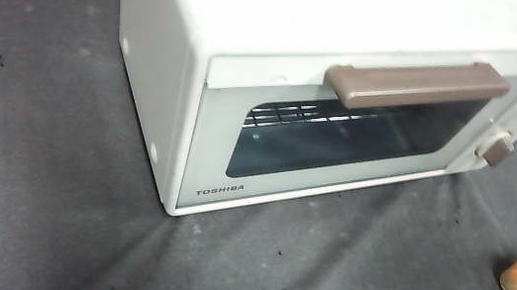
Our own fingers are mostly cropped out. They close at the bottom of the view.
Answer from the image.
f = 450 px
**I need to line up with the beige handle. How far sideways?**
83mm right

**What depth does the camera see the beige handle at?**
approximately 278mm

